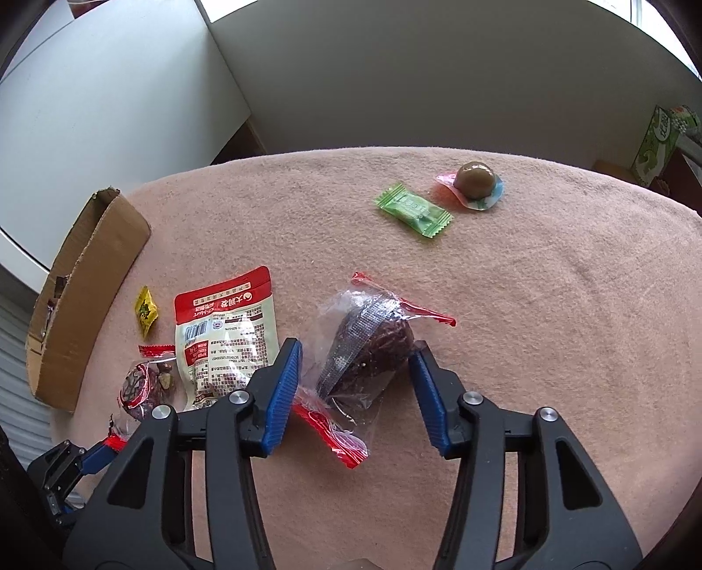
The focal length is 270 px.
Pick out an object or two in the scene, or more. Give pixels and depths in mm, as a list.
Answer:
- dark cake (371, 346): 103 mm
- green candy (412, 210): 158 mm
- wrapper (475, 179): 149 mm
- red-and-white pouch (226, 327): 145 mm

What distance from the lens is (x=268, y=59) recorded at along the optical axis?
0.454m

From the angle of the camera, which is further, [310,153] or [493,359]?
[310,153]

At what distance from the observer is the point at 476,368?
113mm

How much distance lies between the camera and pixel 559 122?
16.12 inches

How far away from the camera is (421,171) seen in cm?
17.8

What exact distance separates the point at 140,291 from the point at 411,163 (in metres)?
0.252

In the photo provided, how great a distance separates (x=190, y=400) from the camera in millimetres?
127

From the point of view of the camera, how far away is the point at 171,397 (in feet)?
0.441

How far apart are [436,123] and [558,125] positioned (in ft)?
1.021

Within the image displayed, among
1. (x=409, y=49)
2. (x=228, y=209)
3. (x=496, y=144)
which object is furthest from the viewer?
(x=496, y=144)

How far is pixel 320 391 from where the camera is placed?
103 mm

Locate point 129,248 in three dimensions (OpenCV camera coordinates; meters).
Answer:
(-0.230, -0.030, 0.207)

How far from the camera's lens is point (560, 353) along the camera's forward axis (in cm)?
10.4

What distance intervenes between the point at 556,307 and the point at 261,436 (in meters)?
0.147

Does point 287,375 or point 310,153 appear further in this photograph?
point 310,153

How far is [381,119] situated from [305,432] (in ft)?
2.138

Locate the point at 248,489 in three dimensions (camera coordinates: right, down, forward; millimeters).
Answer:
(-24, 50, 45)
